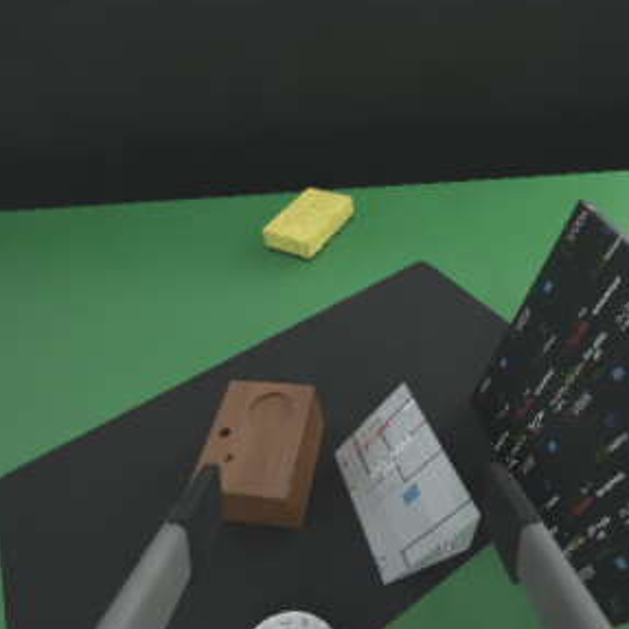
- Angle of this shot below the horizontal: 43°
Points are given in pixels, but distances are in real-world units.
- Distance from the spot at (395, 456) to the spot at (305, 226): 27.1 cm
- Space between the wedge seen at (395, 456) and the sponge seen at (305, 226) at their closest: 21.2 cm
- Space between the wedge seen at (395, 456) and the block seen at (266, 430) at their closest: 1.2 cm
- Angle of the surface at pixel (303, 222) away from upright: 90°
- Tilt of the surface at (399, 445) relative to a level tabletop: 45°
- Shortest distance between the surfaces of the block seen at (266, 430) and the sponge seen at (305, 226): 18.5 cm
